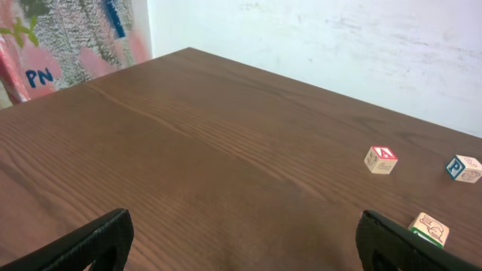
Prompt: Suppose two grippers wait at opposite side edges of the image. Which one, right or left, has the shorter reach to the block at pixel <464, 166>?
Response: right

Prompt: If your eyes travel up the frame, which of the cube at pixel <425, 226> or the block at pixel <464, 166> is the final one they meet?
Response: the block

Prompt: If a gradient fades the image to black at its bottom edge, which of the cube at pixel <425, 226> or the block at pixel <464, 166> would be dimmed more?
Response: the cube

